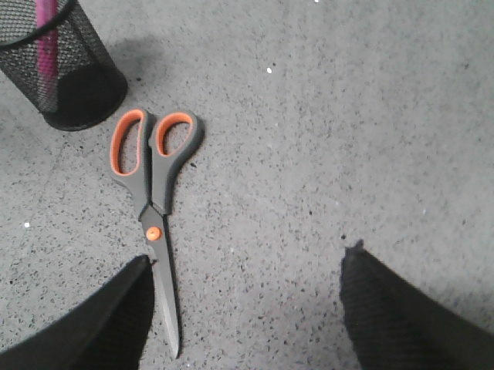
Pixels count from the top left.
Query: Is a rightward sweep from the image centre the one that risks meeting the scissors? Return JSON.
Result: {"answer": "no"}
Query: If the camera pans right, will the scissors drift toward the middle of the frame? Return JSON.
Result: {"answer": "no"}
